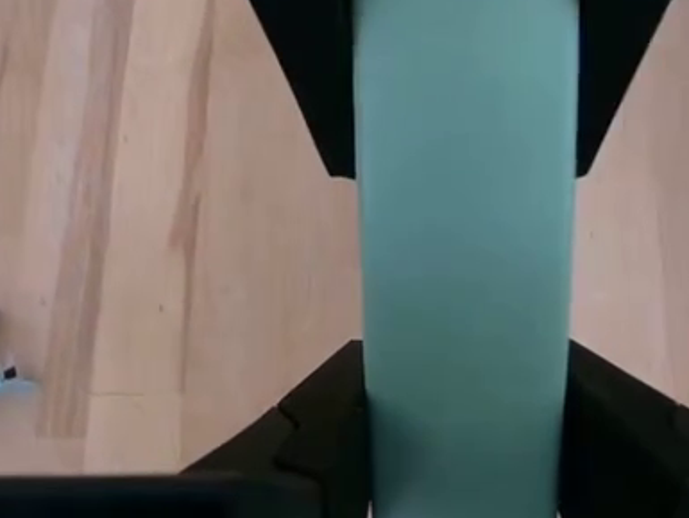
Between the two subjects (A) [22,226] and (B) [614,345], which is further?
(A) [22,226]

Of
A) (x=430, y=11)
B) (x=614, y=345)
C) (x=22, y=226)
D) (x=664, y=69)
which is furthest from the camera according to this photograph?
(x=22, y=226)

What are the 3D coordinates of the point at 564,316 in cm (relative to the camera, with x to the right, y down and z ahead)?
(2.9, 0.8, 7.5)

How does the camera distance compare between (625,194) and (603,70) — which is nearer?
(603,70)

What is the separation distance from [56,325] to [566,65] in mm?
300

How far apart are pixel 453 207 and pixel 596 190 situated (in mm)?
241

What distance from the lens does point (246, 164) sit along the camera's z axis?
311 mm

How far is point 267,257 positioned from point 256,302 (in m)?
0.023

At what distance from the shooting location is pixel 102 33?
33.7 cm

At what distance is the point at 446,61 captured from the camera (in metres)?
0.069

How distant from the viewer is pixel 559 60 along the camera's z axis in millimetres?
68

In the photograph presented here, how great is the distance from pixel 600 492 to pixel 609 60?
5.6cm

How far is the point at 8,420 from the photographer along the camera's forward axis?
11.83 inches

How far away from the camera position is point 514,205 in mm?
72

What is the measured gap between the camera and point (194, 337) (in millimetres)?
296

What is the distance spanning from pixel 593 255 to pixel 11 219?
303mm

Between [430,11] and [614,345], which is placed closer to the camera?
[430,11]

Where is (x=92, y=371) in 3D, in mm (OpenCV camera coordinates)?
(-125, 56, 300)

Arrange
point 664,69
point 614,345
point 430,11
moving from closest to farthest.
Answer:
point 430,11 < point 614,345 < point 664,69

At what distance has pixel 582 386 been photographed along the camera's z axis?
0.258ft

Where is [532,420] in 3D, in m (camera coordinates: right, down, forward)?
(0.026, 0.022, 0.078)

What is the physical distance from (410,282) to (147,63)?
0.985 feet

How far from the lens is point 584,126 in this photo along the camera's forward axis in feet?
0.255
